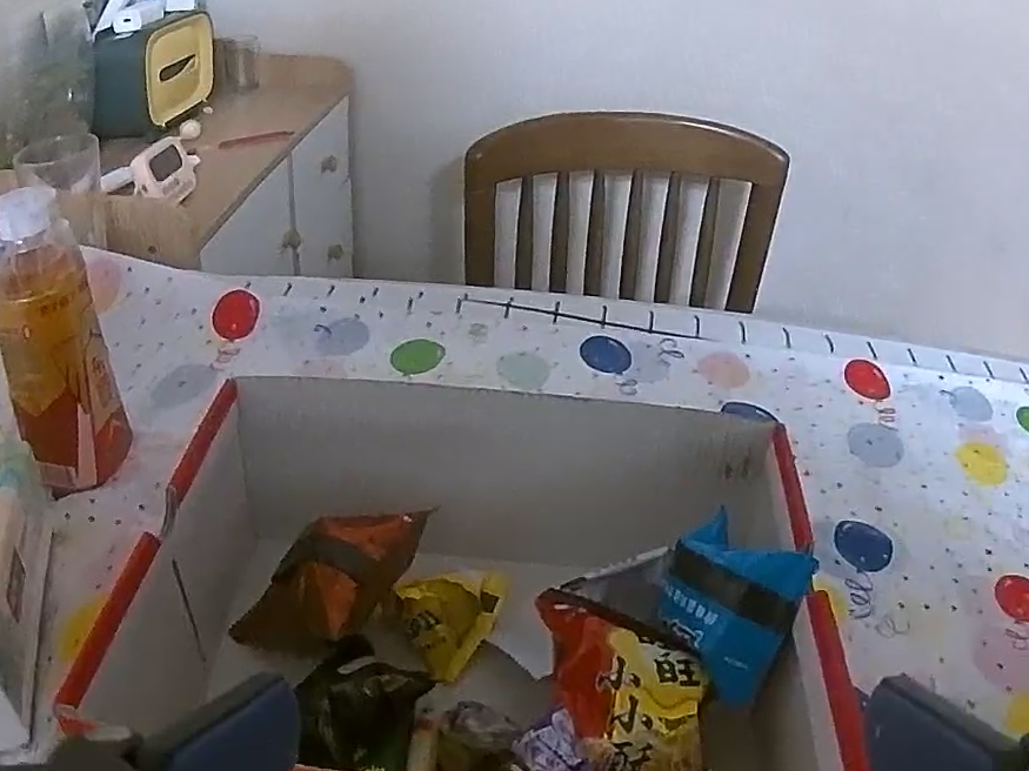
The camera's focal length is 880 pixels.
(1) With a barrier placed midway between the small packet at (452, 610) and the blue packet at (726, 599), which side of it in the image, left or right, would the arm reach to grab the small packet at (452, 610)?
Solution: left
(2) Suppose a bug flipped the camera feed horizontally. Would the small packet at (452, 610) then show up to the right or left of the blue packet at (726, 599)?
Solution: right
